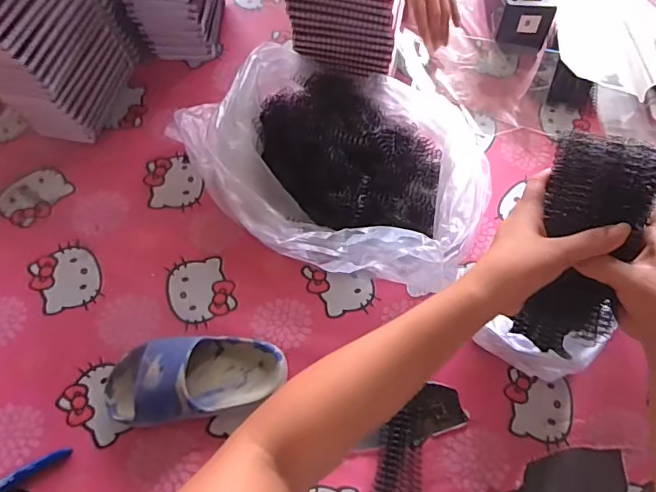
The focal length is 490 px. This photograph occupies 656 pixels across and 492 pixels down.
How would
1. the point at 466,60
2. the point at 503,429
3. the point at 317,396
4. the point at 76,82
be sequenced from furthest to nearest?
the point at 466,60
the point at 76,82
the point at 503,429
the point at 317,396

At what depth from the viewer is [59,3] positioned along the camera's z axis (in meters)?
0.59

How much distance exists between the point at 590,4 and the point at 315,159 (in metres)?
0.57

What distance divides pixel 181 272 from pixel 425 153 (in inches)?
13.46

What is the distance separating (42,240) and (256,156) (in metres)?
0.28

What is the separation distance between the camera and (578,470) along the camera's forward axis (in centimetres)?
48.7

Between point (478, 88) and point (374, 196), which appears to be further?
point (478, 88)

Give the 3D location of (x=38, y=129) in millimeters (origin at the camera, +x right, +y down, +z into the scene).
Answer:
(-386, -160, 723)

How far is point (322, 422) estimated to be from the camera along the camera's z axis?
0.34 meters

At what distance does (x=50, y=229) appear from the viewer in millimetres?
650

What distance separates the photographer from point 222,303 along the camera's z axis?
0.60 metres

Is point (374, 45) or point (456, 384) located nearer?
point (456, 384)

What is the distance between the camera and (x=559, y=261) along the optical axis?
35.1 centimetres

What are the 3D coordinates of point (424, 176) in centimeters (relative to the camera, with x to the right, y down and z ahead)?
(12.8, -9.1, 62.2)

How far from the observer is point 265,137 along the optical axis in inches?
24.42

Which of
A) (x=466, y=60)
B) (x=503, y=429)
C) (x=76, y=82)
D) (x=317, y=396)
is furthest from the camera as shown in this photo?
(x=466, y=60)

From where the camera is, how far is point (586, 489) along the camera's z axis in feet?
1.57

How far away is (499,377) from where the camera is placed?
0.53 metres

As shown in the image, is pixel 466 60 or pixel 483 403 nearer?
pixel 483 403

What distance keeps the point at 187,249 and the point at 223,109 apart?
0.17 meters

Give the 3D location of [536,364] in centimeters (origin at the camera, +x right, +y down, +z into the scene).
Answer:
(22.3, 12.7, 49.8)

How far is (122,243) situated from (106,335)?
113mm

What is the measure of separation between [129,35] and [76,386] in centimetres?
47.6
